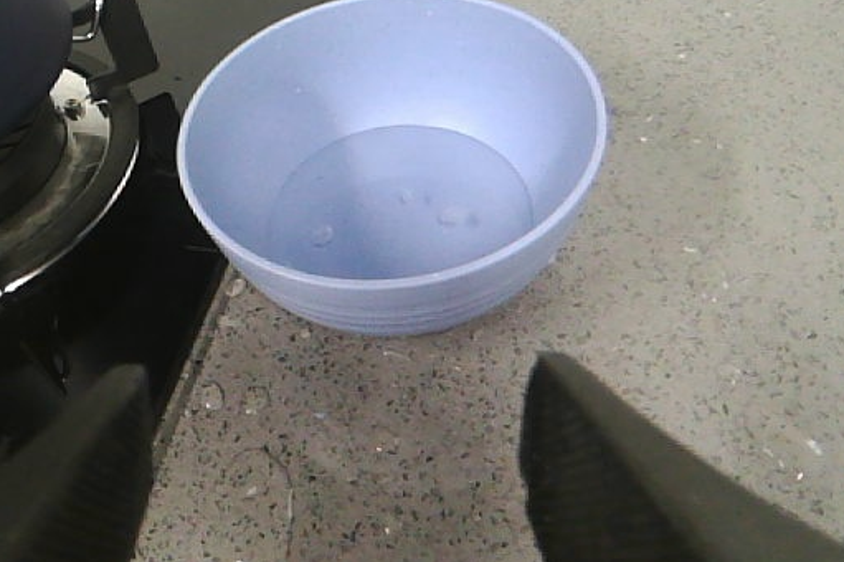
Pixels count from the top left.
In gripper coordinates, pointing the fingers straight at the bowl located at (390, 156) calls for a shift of 0.023 m to the right and 0.034 m down.
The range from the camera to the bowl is 0.347 m.
